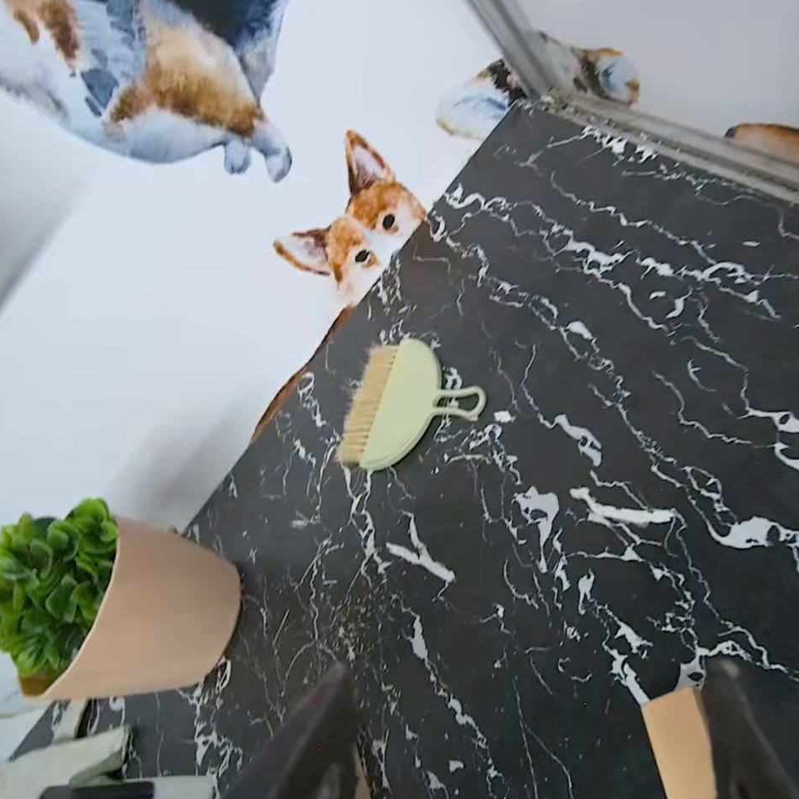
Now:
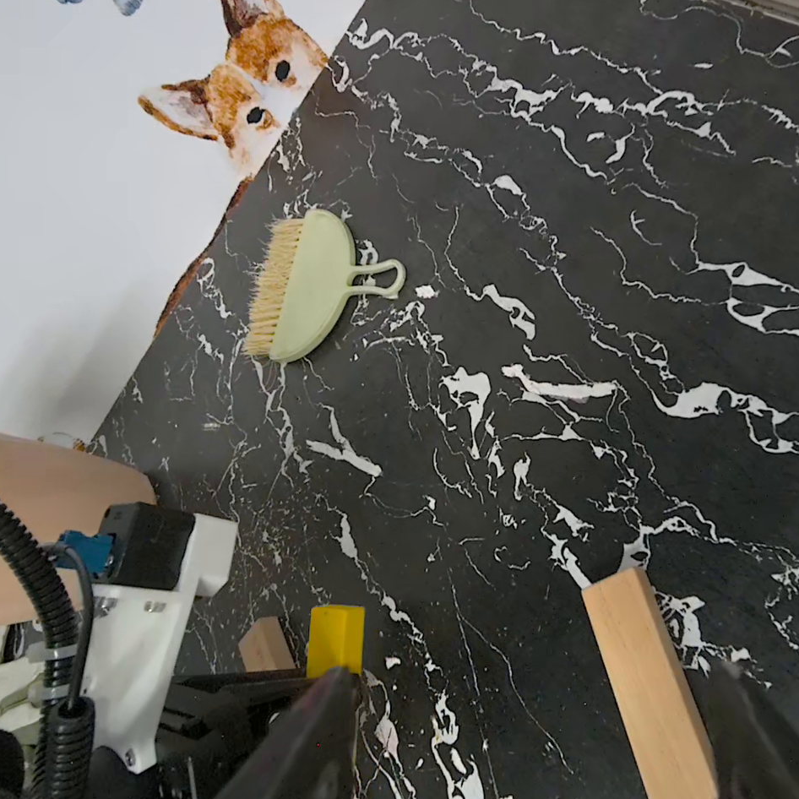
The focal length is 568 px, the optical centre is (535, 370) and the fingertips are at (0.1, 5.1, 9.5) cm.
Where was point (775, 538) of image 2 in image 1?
out of view
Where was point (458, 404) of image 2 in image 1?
[528, 520]
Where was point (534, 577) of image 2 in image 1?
[595, 690]
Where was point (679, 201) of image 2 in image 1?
[731, 355]
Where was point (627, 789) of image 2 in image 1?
out of view
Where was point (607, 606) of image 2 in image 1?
[665, 723]
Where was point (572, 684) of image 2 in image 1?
out of view
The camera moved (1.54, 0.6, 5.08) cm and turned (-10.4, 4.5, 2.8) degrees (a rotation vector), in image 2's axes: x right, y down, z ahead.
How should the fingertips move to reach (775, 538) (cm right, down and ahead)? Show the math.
Same point in image 1: out of view, so can't triangulate
Depth: about 24.6 cm
Right of the camera: about 10.4 cm
Down from the camera: about 6.8 cm
Offset = (right, down, depth) - fingertips = (10.4, 6.8, 24.6) - (0.1, 5.1, 9.5) = (10.3, 1.7, 15.1) cm
Between the fingers? no
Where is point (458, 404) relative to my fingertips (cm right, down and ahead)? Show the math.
Same point in image 1: (528, 520)
Lens distortion: small
Corrected for the turn = (528, 520) rotated by (10.4, -4.5, -2.8) degrees = (489, 415)
Shift in x = 489 - 458 = 31 px
Pixels from centre = 489 - 535 = -46 px
Depth = (focal length * move right - pixels from centre * move ahead) / shift = (568 * 1.54 - (-46) * 5.08) / 31 = (874.72 - (-233.68)) / 31 = 1108.4 / 31 = 35.8 cm
Right of the camera: about -4.9 cm
Down from the camera: about 2.0 cm
Offset = (right, down, depth) - fingertips = (-4.9, 2.0, 35.8) - (0.1, 5.1, 9.5) = (-5.0, -3.1, 26.3) cm
Between the fingers? no
